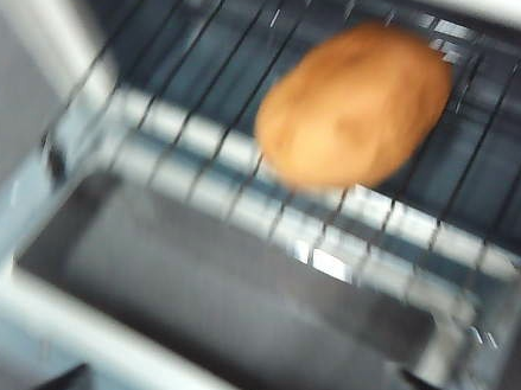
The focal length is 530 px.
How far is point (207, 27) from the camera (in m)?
0.350
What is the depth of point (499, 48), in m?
0.317
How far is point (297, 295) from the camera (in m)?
0.317
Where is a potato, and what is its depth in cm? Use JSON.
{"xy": [353, 106], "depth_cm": 21.8}
